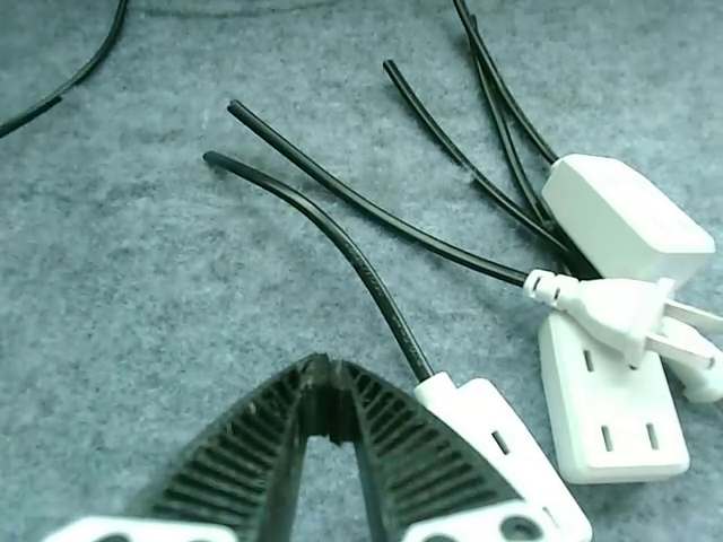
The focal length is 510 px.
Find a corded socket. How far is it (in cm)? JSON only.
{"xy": [498, 436], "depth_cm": 14.4}
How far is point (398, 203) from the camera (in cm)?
19.5
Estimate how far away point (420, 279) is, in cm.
18.2
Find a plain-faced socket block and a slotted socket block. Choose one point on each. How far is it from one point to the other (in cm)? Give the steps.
Plain-faced socket block: at (626, 215), depth: about 15.5 cm
Slotted socket block: at (610, 412), depth: about 14.4 cm
Gap in the image plane: about 5.8 cm
Depth gap = 15.5 - 14.4 = 1.1 cm
Straight-line distance = sqrt(gap in the image plane^2 + depth gap^2) = sqrt(5.8^2 + 1.1^2) = 5.9 cm
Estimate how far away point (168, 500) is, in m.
0.080
